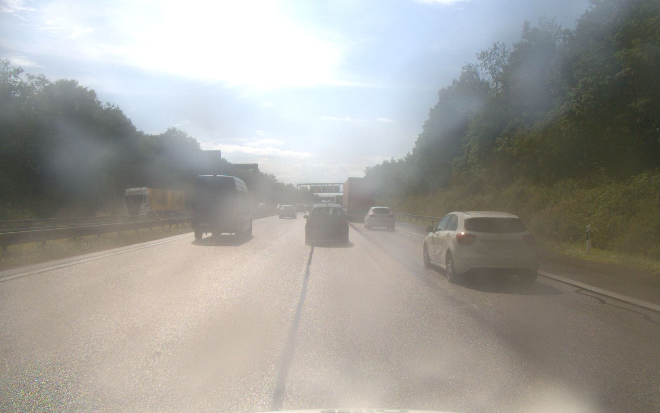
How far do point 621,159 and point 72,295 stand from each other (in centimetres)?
3013

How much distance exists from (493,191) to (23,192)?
54.2 m

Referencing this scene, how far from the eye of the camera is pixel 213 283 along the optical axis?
35.7ft

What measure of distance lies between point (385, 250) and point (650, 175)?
17.2 meters

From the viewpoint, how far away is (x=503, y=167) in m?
48.3

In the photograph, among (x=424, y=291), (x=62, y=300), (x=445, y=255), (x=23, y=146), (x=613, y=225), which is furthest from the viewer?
(x=23, y=146)

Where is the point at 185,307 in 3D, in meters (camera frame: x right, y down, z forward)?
(-2.26, 1.50, 8.36)

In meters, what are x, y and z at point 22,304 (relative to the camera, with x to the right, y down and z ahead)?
(-4.74, 1.46, 8.40)

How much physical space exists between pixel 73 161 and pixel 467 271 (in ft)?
212

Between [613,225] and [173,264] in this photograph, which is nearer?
[173,264]

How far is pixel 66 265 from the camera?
1363 centimetres

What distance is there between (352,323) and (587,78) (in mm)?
27980

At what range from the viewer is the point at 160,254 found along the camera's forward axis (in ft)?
56.0

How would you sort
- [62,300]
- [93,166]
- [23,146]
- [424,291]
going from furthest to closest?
1. [93,166]
2. [23,146]
3. [424,291]
4. [62,300]

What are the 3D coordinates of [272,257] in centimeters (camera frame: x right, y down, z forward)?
(-188, 154, 1648)

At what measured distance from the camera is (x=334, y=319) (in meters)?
7.63

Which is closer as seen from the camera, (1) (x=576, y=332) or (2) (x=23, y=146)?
(1) (x=576, y=332)

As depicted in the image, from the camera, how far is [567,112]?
3050cm

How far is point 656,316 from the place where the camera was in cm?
794

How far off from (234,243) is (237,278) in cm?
1087

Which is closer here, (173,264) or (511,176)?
(173,264)

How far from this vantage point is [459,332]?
6756mm

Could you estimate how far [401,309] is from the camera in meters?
8.15
